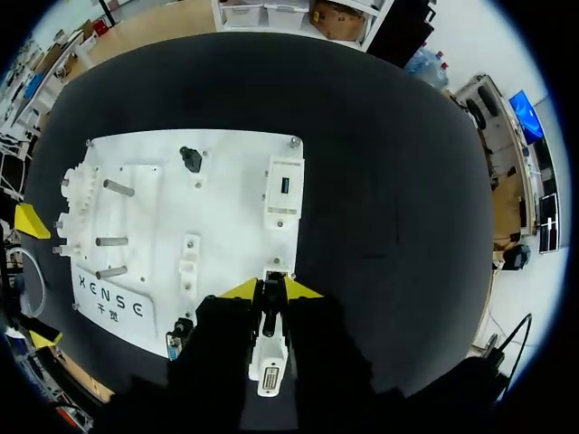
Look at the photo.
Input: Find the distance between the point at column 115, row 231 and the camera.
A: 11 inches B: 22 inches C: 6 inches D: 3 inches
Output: C
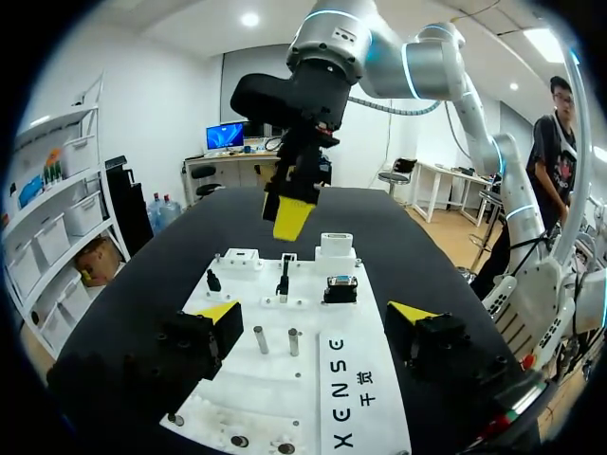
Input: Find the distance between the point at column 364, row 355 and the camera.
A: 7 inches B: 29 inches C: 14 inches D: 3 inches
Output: A
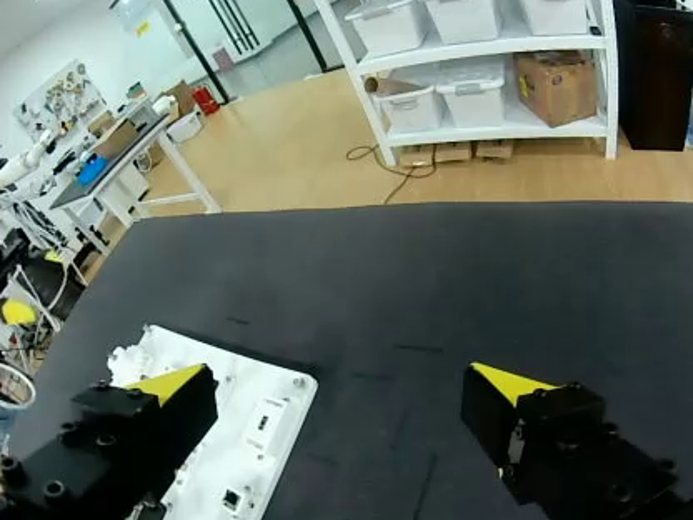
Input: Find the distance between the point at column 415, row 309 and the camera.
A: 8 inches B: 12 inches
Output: B
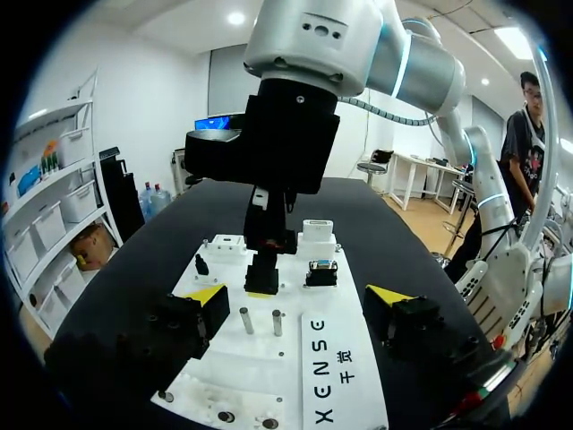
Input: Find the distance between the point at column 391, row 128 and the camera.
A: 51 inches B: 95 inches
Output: B
